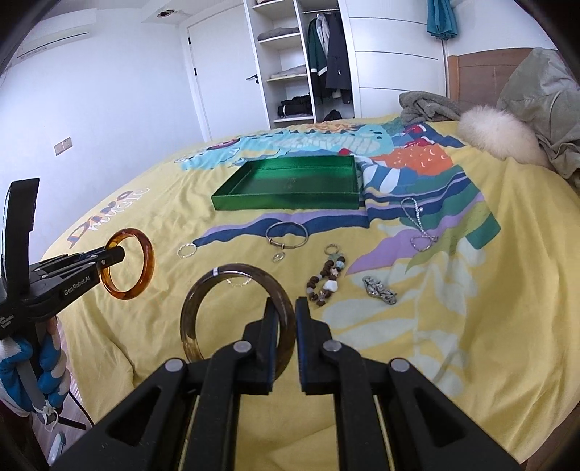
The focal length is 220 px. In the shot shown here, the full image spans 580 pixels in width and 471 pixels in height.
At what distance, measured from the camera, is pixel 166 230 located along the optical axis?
44.8cm

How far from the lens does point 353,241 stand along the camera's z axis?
328mm

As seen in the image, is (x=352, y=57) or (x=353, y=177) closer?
(x=353, y=177)

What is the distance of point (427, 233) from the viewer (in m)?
0.299

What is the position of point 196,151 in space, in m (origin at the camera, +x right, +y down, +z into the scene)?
(-0.506, -0.518, 1.097)

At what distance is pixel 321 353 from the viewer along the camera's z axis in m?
0.072

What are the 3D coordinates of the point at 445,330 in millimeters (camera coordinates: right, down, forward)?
(162, 89, 173)

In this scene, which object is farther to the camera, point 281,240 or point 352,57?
point 352,57

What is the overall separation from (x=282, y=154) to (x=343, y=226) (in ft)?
1.432

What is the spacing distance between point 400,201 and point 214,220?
371 mm

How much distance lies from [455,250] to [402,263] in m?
0.085

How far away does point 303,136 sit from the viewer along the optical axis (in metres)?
0.881

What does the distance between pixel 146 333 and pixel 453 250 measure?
0.446 meters

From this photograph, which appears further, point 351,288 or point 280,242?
point 280,242

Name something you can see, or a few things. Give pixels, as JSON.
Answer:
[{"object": "dark bangle", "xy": [195, 300]}]

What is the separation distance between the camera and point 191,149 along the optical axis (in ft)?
4.123

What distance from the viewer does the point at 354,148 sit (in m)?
0.648

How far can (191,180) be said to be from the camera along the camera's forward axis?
0.654 metres
